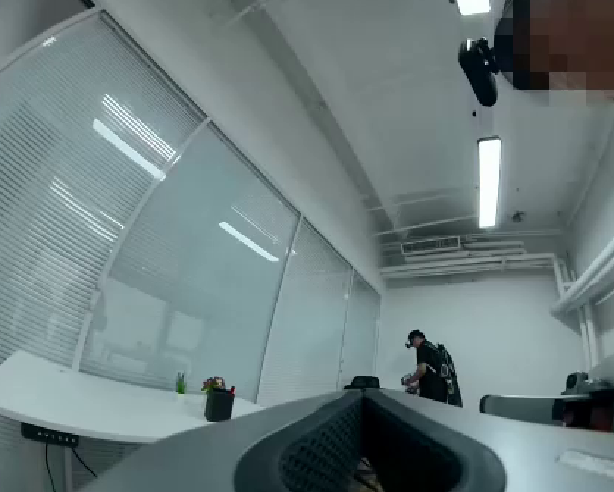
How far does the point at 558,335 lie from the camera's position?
170.3 centimetres

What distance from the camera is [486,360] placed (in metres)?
2.19

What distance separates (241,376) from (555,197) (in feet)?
13.49

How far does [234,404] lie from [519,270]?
4.24m

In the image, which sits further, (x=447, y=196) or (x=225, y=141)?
(x=447, y=196)

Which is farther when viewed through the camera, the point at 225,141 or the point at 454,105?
the point at 454,105

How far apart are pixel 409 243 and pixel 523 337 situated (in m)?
2.32

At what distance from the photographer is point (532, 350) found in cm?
186.1

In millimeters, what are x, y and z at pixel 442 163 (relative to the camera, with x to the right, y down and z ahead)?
(1584, -1067, 2321)

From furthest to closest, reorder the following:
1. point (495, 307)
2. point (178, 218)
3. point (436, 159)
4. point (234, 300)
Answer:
point (495, 307) → point (436, 159) → point (234, 300) → point (178, 218)

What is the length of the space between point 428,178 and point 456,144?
594 millimetres

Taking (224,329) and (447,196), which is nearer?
(224,329)

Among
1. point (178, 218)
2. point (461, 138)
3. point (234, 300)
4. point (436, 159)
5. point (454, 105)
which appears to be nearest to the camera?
point (178, 218)

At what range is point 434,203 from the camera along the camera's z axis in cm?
287.8

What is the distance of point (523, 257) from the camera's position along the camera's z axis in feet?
7.33

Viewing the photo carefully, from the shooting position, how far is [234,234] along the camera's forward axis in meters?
1.51

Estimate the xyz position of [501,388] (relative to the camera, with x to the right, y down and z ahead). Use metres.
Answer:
(2.577, 1.930, 1.860)

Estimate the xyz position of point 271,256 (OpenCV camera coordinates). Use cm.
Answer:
(-27.9, 7.7, 175.1)

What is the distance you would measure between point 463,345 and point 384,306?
1493 mm

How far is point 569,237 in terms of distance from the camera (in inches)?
76.86

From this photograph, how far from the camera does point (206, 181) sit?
4.588 ft

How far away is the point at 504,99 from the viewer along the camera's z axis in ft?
4.60

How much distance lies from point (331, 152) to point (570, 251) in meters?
3.90
